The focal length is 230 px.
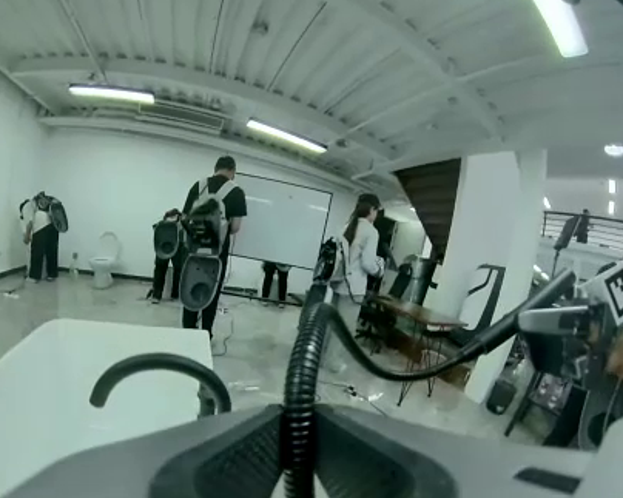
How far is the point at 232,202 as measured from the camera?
1.77m

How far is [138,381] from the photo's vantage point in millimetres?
714

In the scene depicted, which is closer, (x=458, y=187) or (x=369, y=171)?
(x=458, y=187)

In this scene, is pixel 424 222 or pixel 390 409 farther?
pixel 424 222

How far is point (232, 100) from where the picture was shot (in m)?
2.87

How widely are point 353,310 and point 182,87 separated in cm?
335.1

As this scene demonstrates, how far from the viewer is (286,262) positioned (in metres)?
2.48

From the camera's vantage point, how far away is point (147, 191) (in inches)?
127.89

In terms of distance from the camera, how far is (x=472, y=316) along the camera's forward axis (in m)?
2.36

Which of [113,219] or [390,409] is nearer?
[390,409]

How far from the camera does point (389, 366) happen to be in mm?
2202

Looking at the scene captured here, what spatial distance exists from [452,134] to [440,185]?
1010 mm

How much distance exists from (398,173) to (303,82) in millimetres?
2195

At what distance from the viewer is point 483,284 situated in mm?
2368

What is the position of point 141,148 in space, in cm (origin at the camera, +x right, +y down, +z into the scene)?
(-264.9, -170.9, 313.8)

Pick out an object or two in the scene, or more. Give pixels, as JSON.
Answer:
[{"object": "hose", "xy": [304, 358]}]

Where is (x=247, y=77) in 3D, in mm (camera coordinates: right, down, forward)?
(-686, -1982, 2383)

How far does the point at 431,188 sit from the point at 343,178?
1.64 metres
